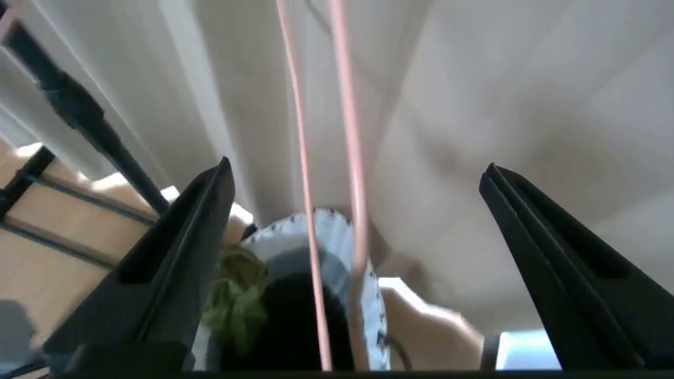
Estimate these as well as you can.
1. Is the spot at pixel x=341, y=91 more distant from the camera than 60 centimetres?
No
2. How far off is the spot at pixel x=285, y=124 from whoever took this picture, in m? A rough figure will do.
Somewhere near 0.59 metres.
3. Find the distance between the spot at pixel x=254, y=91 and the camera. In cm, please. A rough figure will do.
The camera is 54 centimetres from the spot at pixel x=254, y=91.
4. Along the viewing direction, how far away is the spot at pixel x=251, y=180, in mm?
It's 817 millimetres away.
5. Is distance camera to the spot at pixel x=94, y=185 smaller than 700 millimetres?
No
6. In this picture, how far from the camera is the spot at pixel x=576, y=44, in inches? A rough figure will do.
12 inches, roughly.
